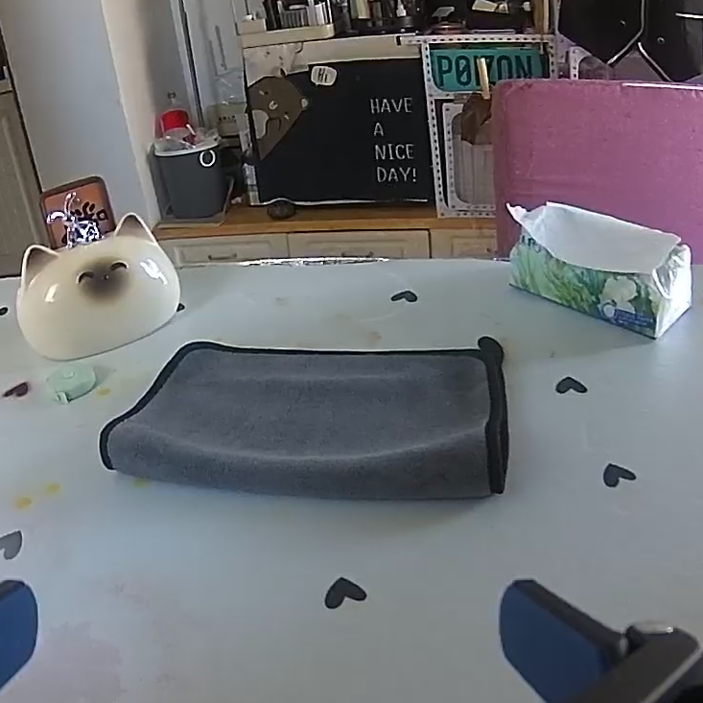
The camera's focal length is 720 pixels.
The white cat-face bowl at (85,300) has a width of 10.8 centimeters.
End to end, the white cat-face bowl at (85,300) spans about 16.8 centimeters.
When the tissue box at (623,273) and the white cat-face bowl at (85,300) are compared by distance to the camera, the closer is the tissue box.
